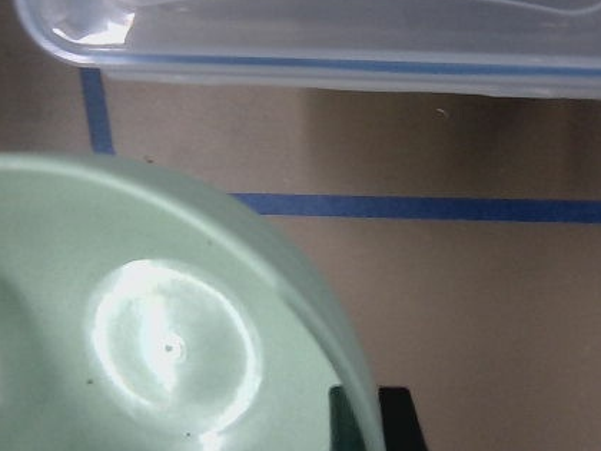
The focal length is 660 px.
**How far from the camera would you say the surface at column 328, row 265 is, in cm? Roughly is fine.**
30 cm.

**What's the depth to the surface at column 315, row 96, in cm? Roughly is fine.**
28 cm.

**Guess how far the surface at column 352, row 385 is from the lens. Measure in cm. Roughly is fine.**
13 cm.

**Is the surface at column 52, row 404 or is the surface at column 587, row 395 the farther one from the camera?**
The surface at column 587, row 395.

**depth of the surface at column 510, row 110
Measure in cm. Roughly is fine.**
27 cm.

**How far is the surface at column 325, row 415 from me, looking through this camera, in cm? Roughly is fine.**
17 cm.

